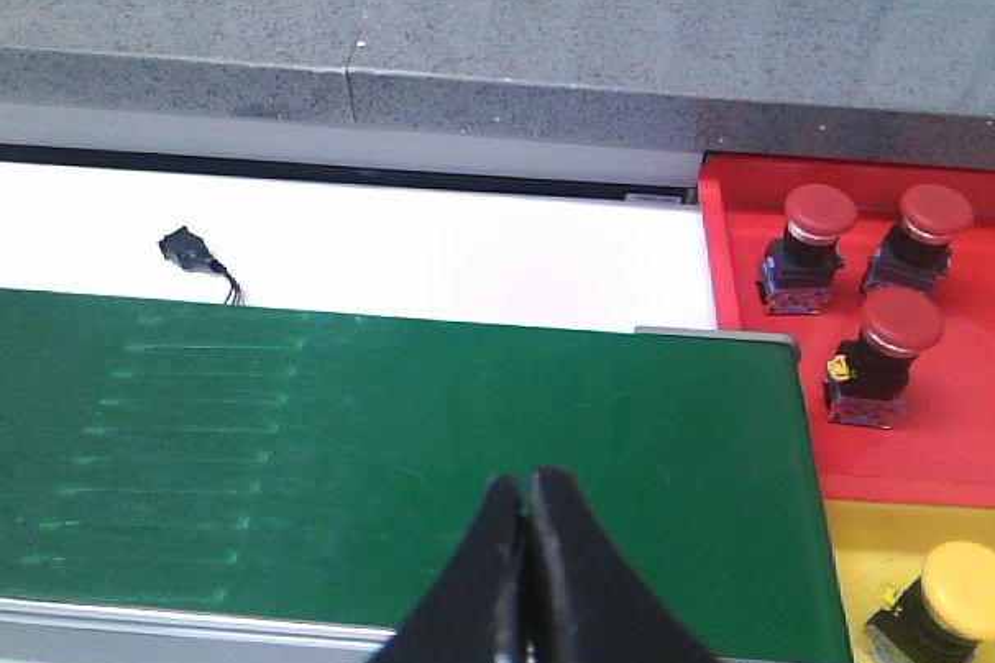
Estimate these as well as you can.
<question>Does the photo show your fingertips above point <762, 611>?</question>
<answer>Yes.</answer>
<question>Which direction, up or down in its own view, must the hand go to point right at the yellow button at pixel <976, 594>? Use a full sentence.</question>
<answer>From the wrist cam's viewpoint, getting the tool on the yellow button at pixel <976, 594> means going down.</answer>
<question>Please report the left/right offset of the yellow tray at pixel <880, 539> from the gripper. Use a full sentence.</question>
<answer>With respect to the gripper tips, the lateral displacement of the yellow tray at pixel <880, 539> is 6.5 in to the right.</answer>
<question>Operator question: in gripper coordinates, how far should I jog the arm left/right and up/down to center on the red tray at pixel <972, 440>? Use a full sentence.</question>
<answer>Aligning the claw with the red tray at pixel <972, 440> in the end effector's frame takes 9.2 in to the right and 5.7 in down.</answer>
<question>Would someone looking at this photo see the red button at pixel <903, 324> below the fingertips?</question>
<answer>No.</answer>
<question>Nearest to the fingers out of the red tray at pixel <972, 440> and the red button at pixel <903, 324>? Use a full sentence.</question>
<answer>Weighing the red tray at pixel <972, 440> against the red button at pixel <903, 324>, the one closer to the hand is the red button.</answer>
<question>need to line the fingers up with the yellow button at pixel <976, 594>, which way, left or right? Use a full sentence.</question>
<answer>The lateral correction needed for the yellow button at pixel <976, 594> is to the right.</answer>
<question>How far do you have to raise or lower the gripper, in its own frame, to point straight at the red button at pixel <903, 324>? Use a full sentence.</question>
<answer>For the arm to point straight at the red button at pixel <903, 324>, its up/down shift in the tool frame is 2.7 in down.</answer>
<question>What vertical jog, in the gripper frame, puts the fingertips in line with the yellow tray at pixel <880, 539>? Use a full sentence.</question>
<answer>Aligning the fingers with the yellow tray at pixel <880, 539>, as seen in the wrist camera, takes a vertical move of 6.5 in down.</answer>
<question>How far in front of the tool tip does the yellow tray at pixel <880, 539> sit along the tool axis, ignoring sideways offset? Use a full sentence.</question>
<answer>The yellow tray at pixel <880, 539> lies ahead of the gripper tips, along the gripper axis, by 8.9 in.</answer>
